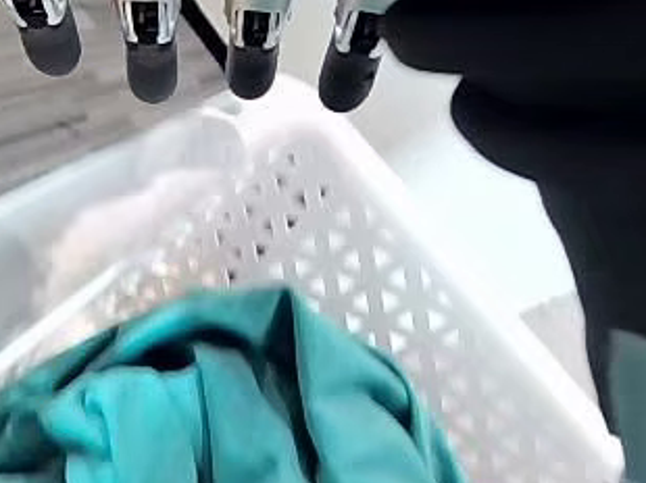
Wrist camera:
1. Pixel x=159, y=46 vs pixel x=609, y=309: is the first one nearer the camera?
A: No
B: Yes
A: No
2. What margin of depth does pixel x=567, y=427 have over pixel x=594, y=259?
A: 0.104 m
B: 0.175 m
B: 0.175 m
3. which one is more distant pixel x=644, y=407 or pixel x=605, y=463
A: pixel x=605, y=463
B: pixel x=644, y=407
A: pixel x=605, y=463
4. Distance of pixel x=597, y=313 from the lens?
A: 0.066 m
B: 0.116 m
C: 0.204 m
A: 0.066 m
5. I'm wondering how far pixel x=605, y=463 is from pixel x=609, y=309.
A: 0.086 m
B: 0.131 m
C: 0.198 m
C: 0.198 m
